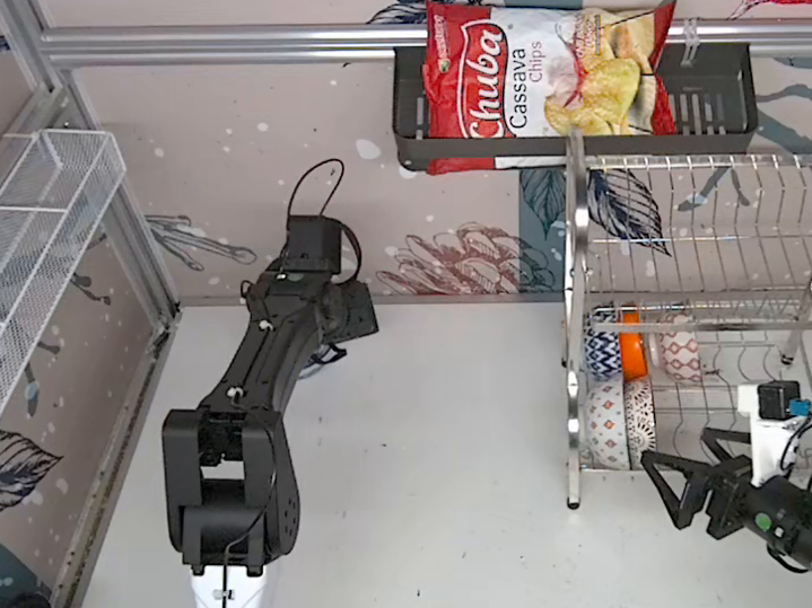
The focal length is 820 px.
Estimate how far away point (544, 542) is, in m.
0.980
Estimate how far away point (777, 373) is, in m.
1.111
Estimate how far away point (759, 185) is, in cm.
114.4
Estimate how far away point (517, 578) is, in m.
0.954
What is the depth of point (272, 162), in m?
1.120
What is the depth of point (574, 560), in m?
0.963
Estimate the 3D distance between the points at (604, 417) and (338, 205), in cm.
42.1
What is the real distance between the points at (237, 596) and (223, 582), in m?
0.016
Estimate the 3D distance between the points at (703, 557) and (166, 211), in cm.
87.2
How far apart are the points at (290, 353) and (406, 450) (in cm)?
34.1
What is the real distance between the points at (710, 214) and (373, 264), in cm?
50.8
